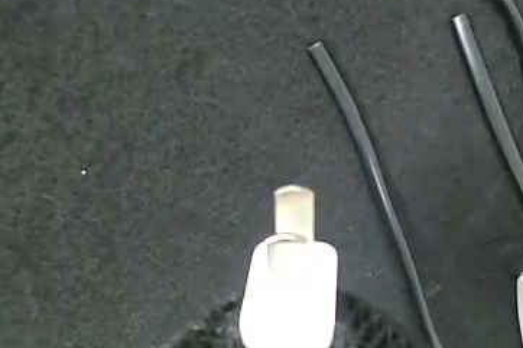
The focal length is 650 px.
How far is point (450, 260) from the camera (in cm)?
21.9
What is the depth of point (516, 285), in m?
0.23
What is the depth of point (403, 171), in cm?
20.7
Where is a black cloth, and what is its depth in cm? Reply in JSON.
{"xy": [104, 91], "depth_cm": 18.3}
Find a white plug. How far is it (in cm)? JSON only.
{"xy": [291, 293], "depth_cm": 12.0}
